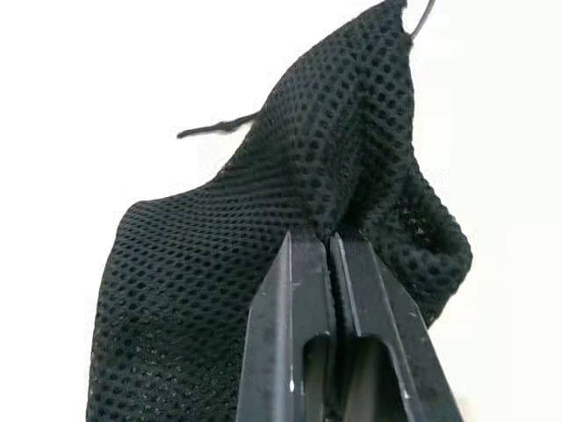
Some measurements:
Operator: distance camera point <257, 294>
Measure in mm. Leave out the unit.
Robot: 63
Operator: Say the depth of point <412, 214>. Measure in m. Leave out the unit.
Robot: 0.09
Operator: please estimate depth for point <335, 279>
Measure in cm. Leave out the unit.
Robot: 7
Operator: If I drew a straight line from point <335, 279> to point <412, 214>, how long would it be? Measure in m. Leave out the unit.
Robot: 0.04
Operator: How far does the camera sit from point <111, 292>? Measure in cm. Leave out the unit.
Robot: 10
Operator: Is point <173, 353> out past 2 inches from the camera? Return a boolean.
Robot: True
